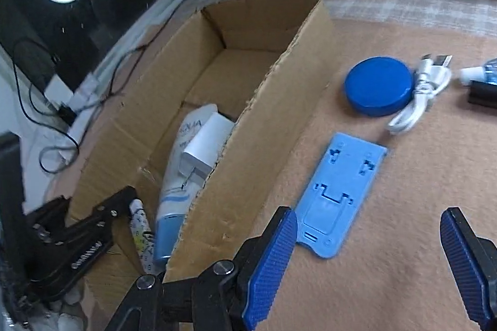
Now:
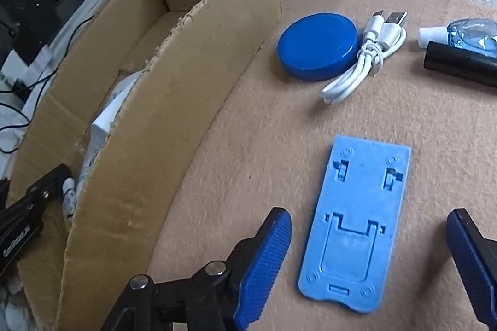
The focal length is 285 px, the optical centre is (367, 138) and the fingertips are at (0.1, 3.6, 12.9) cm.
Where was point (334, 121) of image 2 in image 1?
[399, 149]
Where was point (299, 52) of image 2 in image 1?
[364, 92]
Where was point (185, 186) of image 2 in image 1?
[268, 205]
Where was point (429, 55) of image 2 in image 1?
[471, 92]
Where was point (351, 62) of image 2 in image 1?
[408, 100]
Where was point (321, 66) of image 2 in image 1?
[385, 104]
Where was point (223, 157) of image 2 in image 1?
[303, 180]
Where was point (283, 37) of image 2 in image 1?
[349, 78]
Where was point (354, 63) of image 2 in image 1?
[411, 101]
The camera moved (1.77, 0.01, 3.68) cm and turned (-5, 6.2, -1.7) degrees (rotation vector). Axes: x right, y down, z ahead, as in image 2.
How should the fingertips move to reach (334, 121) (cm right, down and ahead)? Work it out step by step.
Match in image 1: (399, 149)
Lens distortion: small
Corrected for the turn = (399, 149) rotated by (5, -6.2, 1.7) degrees = (368, 125)
Shift in x = 368 - 334 = 34 px
Pixels from centre = 368 - 367 = 1 px
Depth = (focal length * move right - pixels from centre * move ahead) / shift = (285 * 1.77 - 1 * 3.68) / 34 = (504.45 - 3.68) / 34 = 500.77 / 34 = 14.7 cm
Right of the camera = (x - centre x) * depth / focal length = (334 - 367) * 14.7 / 285 = -1.7 cm
Down from the camera = (y - centre y) * depth / focal length = (121 - 138) * 14.7 / 285 = -0.9 cm
From the fingertips = (right, down, depth) - fingertips = (-1.7, -0.9, 14.7) - (0.1, 3.6, 12.9) = (-1.8, -4.5, 1.8) cm
Between the fingers? no
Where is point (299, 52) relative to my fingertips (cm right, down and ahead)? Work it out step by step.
Match in image 1: (364, 92)
Lens distortion: too large to triangulate
Depth ~ 15.7 cm
Right of the camera ~ -4.0 cm
Down from the camera ~ -5.0 cm
From the fingertips = (right, down, depth) - fingertips = (-4.0, -5.0, 15.7) - (0.1, 3.6, 12.9) = (-4.1, -8.6, 2.8) cm
Between the fingers? no
